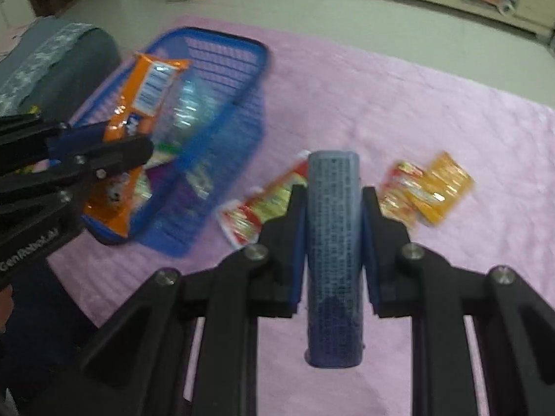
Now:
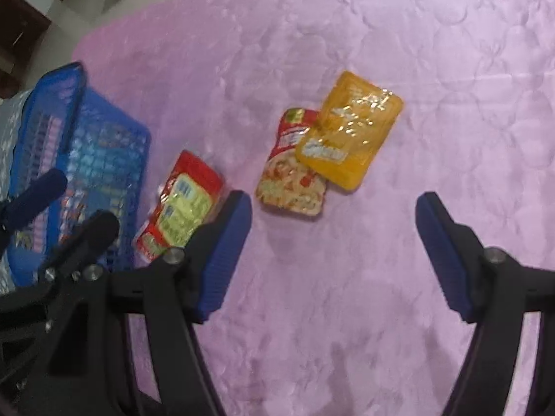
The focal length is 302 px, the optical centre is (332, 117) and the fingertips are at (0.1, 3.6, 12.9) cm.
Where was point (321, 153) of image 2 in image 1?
[422, 196]
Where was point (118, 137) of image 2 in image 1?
[238, 121]
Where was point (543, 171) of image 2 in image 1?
[545, 247]
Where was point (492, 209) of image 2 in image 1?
[512, 262]
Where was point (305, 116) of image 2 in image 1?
[414, 169]
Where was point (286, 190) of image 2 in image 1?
[391, 213]
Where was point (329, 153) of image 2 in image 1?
[426, 198]
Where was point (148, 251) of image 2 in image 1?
[235, 224]
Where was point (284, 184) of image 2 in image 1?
[390, 208]
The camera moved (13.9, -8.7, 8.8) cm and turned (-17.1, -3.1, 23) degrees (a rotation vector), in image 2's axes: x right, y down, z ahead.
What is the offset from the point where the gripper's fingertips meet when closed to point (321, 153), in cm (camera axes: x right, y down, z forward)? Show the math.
Same point in image 1: (422, 196)
Lens distortion: too large to triangulate
Depth ~ 24.4 cm
Right of the camera = (x - centre x) * depth / focal length = (321 - 332) * 24.4 / 302 = -0.9 cm
Down from the camera = (y - centre y) * depth / focal length = (153 - 117) * 24.4 / 302 = 2.9 cm
Offset = (right, down, depth) - fingertips = (-0.9, 2.9, 24.4) - (0.1, 3.6, 12.9) = (-1.0, -0.7, 11.5) cm
Between the fingers? no
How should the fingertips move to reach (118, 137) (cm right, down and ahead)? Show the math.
Same point in image 1: (238, 121)
Lens distortion: too large to triangulate
Depth ~ 26.3 cm
Right of the camera ~ -22.9 cm
Down from the camera ~ 2.2 cm
Offset = (right, down, depth) - fingertips = (-22.9, 2.2, 26.3) - (0.1, 3.6, 12.9) = (-23.0, -1.4, 13.4) cm
Between the fingers? no
